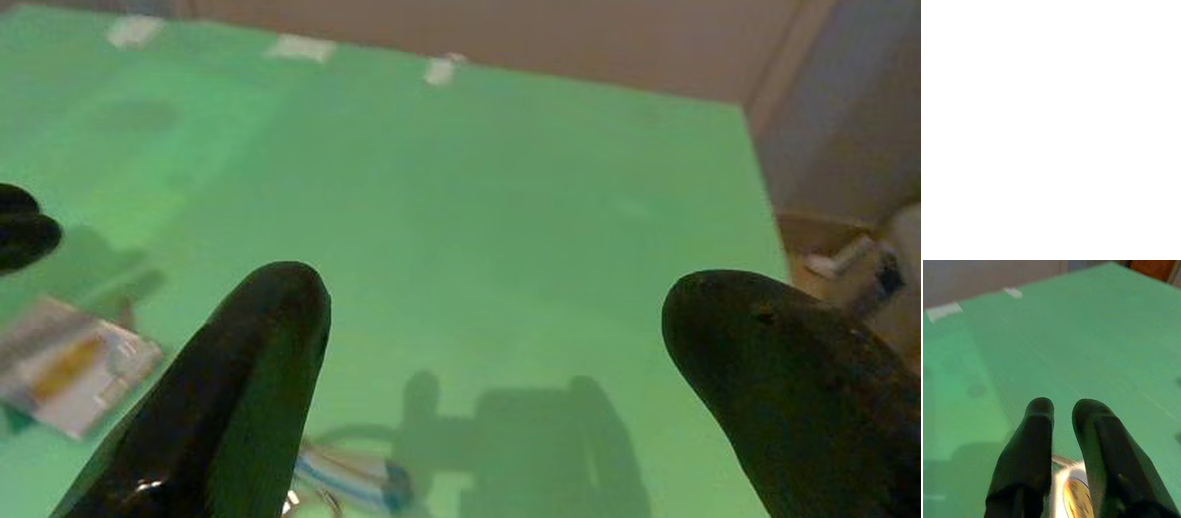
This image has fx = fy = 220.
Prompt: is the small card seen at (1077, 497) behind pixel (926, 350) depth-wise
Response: No.

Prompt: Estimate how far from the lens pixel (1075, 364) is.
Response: About 22.8 cm.

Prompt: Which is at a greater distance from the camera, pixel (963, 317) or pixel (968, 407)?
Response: Pixel (963, 317).

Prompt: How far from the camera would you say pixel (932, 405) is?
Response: About 19.1 cm.

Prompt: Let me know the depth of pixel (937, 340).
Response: About 25.3 cm.

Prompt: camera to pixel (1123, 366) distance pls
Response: About 22.8 cm.

